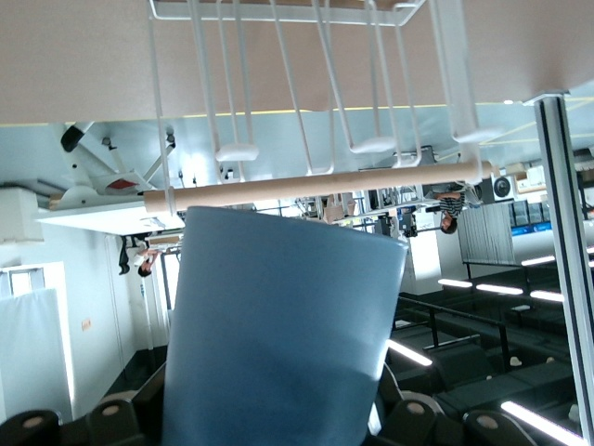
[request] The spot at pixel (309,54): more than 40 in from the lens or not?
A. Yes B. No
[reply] B.
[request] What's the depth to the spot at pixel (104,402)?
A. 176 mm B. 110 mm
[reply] B.
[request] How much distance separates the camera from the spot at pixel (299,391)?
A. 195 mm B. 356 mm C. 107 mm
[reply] C.
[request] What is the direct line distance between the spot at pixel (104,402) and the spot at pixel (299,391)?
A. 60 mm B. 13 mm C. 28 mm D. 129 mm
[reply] A.
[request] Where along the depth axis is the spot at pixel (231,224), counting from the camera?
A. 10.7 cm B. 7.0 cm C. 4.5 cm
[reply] A.
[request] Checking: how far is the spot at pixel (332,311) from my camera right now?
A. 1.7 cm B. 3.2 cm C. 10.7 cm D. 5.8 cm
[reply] C.
